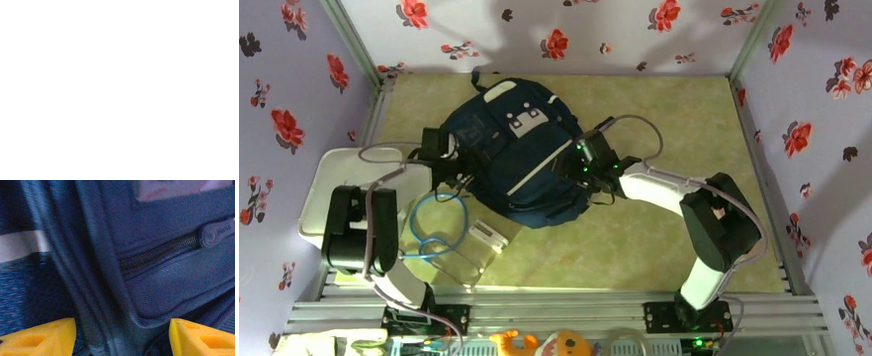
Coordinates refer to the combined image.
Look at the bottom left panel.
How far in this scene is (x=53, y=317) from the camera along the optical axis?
9.2 cm

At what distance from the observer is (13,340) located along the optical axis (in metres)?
0.07

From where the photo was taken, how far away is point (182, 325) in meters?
0.08

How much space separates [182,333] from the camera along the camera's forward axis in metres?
0.07

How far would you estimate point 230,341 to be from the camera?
0.06 meters

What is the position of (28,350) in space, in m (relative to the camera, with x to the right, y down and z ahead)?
(-0.034, 0.032, 0.061)

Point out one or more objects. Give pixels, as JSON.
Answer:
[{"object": "closed dark zip", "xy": [160, 252]}]

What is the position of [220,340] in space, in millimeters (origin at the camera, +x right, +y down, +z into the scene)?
(45, 32, 67)

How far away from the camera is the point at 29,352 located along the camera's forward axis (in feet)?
0.19

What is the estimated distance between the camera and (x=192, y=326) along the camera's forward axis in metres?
0.08

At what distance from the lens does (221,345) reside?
0.220ft
